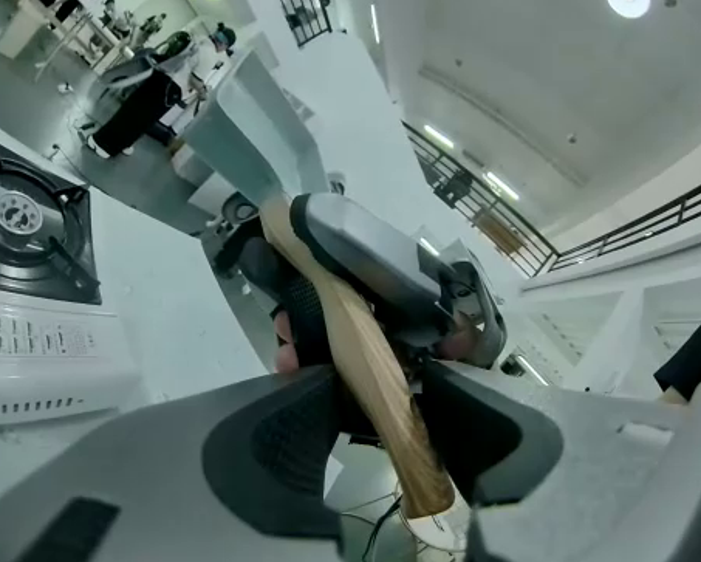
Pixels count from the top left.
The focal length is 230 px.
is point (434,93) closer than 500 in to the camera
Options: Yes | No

Yes

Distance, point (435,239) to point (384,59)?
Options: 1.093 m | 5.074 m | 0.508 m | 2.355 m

5.074 m

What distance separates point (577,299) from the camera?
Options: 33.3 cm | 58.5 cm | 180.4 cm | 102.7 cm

180.4 cm

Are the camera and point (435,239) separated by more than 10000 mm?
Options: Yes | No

No

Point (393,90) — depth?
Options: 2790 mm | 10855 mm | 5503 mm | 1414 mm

5503 mm

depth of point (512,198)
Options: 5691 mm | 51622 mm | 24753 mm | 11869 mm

5691 mm

